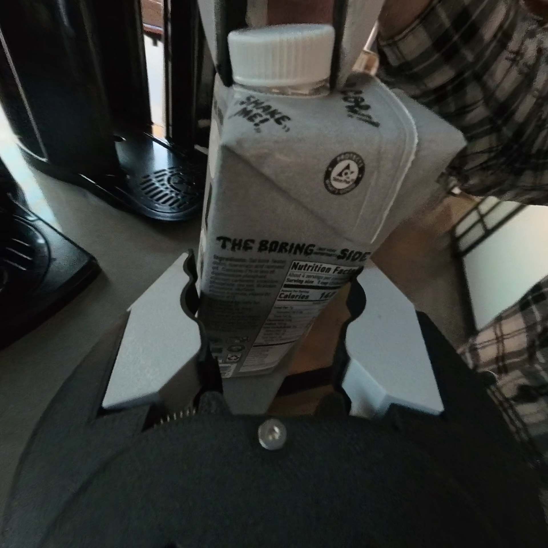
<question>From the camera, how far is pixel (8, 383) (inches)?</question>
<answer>6.2in</answer>
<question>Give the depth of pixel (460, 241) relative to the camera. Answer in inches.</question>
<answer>123.4in</answer>
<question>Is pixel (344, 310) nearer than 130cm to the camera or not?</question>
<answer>yes</answer>
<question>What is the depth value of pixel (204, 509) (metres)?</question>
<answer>0.040m</answer>
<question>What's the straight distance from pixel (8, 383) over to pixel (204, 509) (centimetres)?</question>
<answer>21.1cm</answer>
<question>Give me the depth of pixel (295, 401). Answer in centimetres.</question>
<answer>38.4cm</answer>
